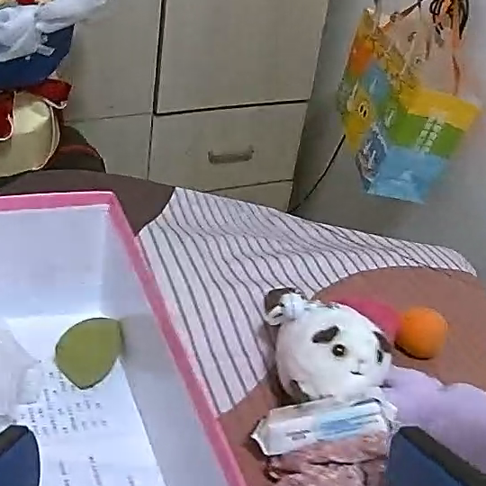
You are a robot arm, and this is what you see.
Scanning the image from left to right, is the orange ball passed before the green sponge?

no

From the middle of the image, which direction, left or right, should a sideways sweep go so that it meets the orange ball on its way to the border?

right

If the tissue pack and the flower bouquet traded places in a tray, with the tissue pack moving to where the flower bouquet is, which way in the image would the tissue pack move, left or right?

left

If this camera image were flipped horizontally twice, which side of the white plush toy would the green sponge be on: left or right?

left

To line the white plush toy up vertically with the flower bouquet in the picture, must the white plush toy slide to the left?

yes

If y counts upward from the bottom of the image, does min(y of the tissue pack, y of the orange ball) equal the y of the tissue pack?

yes

